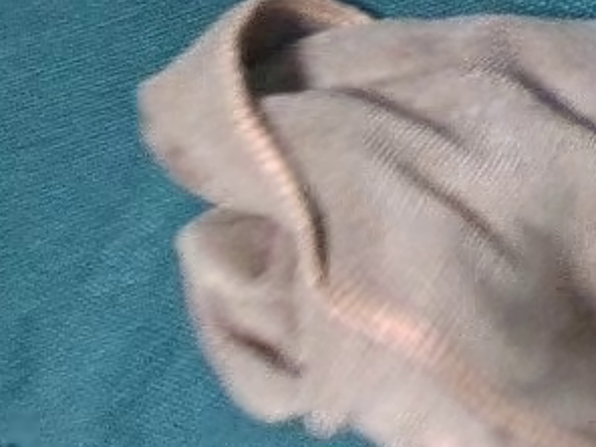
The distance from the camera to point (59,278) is 324mm.
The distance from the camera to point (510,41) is 288mm.
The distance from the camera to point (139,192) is 319mm.
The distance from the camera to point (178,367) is 323mm.
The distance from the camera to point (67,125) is 320mm.
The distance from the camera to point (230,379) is 317mm.
